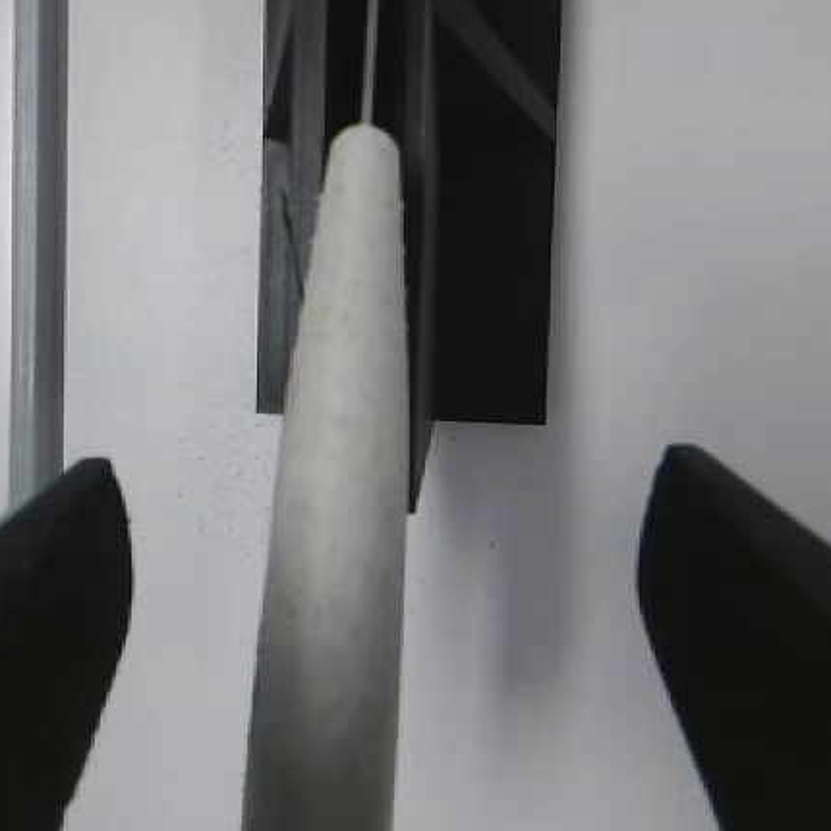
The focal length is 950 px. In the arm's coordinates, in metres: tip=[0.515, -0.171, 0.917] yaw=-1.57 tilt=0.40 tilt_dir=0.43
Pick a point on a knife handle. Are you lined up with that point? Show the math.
Knife handle: at (341, 482)
Spot straight below the gripper: (388, 531)
Offset right in the picture ≈ -0.005 m
Offset up in the picture ≈ 0.007 m
Picture right, in the arm's axes = (cos(yaw), sin(yaw)) = (cos(-1.57), sin(-1.57)) = (0.001, -1.000)
Picture up, in the arm's axes = (-sin(yaw), cos(yaw)) = (1.000, 0.001)
Move = offset right × picture right + offset up × picture up = -0.005 × (0.001, -1.000) + 0.007 × (1.000, 0.001) = (0.007, 0.005) m
New position = tip + move = (0.515, -0.171) + (0.007, 0.005) = (0.522, -0.166) m
Length of the move = √(0.007² + 0.005²) = 0.009 m
Lined up (within 0.02 m)? 0.009 < 0.02, so yes
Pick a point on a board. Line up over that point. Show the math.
Board: at (39, 290)
Spot straight below the gripper: (388, 531)
Offset right in the picture ≈ -0.115 m
Offset up in the picture ≈ 0.029 m
Picture right, in the arm's axes = (cos(yaw), sin(yaw)) = (cos(-1.57), sin(-1.57)) = (0.001, -1.000)
Picture up, in the arm's axes = (-sin(yaw), cos(yaw)) = (1.000, 0.001)
Move = offset right × picture right + offset up × picture up = -0.115 × (0.001, -1.000) + 0.029 × (1.000, 0.001) = (0.029, 0.115) m
New position = tip + move = (0.515, -0.171) + (0.029, 0.115) = (0.544, -0.056) m
Length of the move = √(0.029² + 0.115²) = 0.119 m
Already lined up (within 0.02 m)? 0.119 ≥ 0.02, so no
